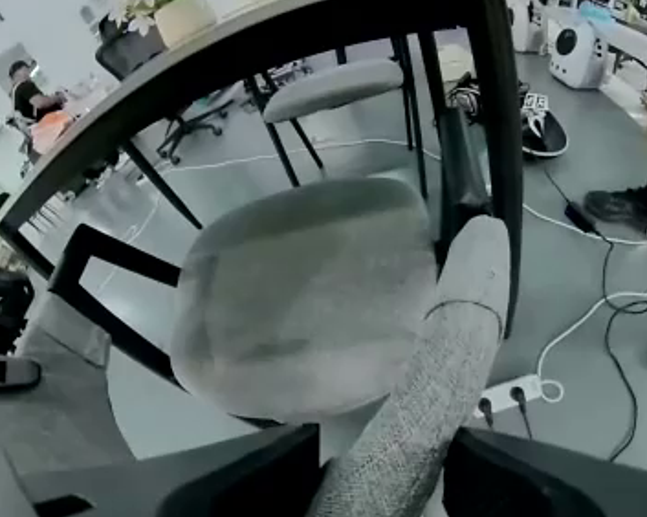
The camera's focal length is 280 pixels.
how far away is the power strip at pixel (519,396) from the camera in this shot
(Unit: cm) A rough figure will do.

50 cm.

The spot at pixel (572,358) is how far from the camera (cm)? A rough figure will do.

50 cm.

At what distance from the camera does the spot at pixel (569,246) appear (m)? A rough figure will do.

0.67 m.

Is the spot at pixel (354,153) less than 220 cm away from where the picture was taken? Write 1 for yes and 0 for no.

1

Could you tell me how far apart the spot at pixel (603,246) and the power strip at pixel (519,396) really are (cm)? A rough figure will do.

60 cm.

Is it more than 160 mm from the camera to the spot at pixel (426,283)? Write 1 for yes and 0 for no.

1

